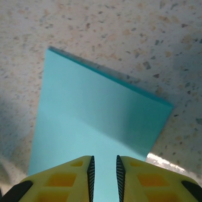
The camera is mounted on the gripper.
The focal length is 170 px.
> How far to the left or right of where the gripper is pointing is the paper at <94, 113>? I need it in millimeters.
Left: 8 mm
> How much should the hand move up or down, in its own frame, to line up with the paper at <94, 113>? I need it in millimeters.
Up: 15 mm
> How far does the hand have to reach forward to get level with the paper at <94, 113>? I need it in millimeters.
31 mm
